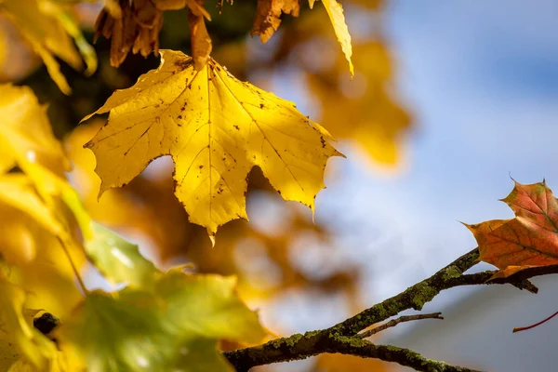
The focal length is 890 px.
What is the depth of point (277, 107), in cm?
47.8
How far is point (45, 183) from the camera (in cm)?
37.1
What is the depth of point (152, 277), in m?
0.390
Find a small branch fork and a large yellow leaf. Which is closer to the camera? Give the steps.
Small branch fork: pixel (398, 322), depth ~ 41.7 cm
Large yellow leaf: pixel (210, 139), depth ~ 48.2 cm
Comparison: 41.7 < 48.2
Closer: small branch fork
